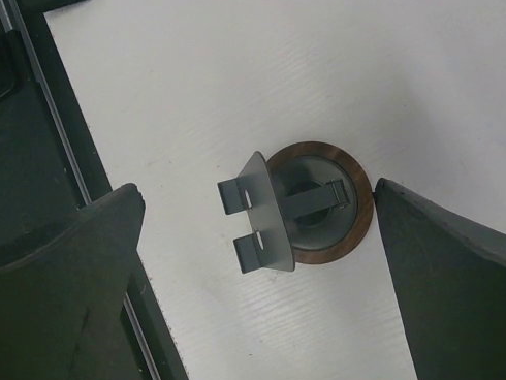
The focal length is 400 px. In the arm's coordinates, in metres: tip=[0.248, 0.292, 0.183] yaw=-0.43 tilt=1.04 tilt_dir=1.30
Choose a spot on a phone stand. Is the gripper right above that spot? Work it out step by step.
Phone stand: at (297, 216)
Going straight down, the gripper lands at: (315, 193)
Gap right in the picture ~ -0.013 m
Gap up in the picture ~ -0.016 m
Picture right, in the arm's axes = (cos(yaw), sin(yaw)) = (cos(-0.43), sin(-0.43)) = (0.909, -0.417)
Picture up, in the arm's axes = (-sin(yaw), cos(yaw)) = (0.417, 0.909)
Move = gap right * picture right + gap up * picture up = -0.013 * (0.909, -0.417) + (-0.016) * (0.417, 0.909) = (-0.018, -0.009) m
New position = tip + move = (0.248, 0.292) + (-0.018, -0.009) = (0.230, 0.283) m
Length of the move = sqrt((-0.018)**2 + (-0.009)**2) = 0.02012 m
Lined up (within 0.02 m)? 0.02012 >= 0.02, so no
